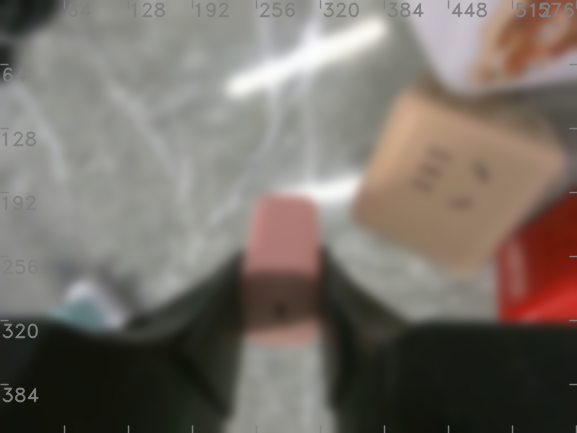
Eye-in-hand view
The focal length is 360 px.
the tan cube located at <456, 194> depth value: 12.2cm
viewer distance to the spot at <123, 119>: 26.0cm
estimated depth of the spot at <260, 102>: 20.4cm
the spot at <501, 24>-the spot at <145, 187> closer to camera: The spot at <501, 24>
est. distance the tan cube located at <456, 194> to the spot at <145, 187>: 24.2cm
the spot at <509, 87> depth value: 10.0cm
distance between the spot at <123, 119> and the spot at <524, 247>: 26.6cm
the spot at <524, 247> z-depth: 15.6cm
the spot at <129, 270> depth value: 36.1cm
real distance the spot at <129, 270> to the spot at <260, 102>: 24.9cm
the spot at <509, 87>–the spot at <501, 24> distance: 2.1cm
